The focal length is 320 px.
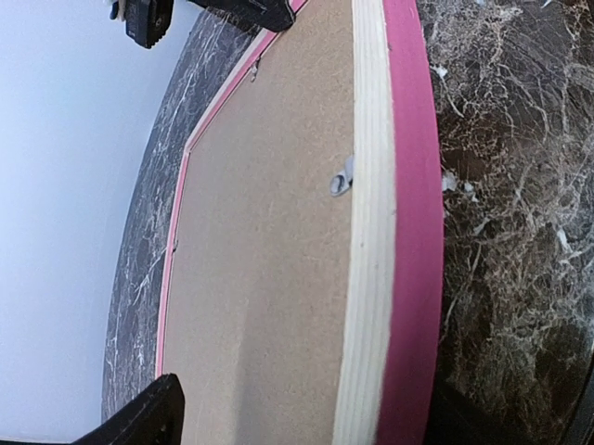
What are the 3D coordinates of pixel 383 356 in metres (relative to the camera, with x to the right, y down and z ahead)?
(0.020, 0.028, 0.061)

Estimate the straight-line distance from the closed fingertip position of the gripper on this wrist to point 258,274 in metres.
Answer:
0.058

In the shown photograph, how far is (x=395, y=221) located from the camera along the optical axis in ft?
0.222

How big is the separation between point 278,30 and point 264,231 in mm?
122

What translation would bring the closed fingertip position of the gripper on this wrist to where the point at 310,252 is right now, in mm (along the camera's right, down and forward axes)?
(5, -44, 15)

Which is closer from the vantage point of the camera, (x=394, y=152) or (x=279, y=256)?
(x=394, y=152)

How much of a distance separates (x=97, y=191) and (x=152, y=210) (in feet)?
0.688

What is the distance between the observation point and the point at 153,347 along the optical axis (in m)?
0.382

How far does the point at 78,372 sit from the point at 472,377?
2.542 ft

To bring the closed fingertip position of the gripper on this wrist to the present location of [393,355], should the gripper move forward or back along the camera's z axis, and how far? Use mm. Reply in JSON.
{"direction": "back", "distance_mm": 31}

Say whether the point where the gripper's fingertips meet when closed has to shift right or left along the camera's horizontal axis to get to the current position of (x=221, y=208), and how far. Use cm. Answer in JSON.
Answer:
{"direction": "left", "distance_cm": 4.6}

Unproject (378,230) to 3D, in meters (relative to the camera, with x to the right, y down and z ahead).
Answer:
(0.020, 0.002, 0.070)

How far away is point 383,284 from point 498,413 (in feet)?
0.373

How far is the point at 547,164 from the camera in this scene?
115mm

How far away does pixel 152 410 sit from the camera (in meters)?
0.068

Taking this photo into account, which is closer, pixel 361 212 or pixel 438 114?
pixel 361 212

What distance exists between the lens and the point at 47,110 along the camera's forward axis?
19.16 inches

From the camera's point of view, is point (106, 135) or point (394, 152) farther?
point (106, 135)

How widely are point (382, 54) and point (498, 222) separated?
0.335 feet

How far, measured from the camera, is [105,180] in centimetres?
59.0

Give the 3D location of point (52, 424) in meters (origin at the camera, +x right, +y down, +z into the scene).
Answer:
(-0.578, 0.490, 0.517)

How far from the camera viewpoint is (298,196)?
123mm

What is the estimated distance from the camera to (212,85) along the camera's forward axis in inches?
16.59

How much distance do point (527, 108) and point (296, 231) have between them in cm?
13.6

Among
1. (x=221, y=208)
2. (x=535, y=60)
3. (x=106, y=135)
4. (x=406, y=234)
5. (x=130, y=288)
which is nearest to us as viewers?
(x=406, y=234)

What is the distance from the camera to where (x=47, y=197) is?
1.684 feet

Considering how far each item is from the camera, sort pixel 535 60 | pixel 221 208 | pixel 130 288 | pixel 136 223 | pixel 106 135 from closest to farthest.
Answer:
pixel 535 60 < pixel 221 208 < pixel 130 288 < pixel 136 223 < pixel 106 135
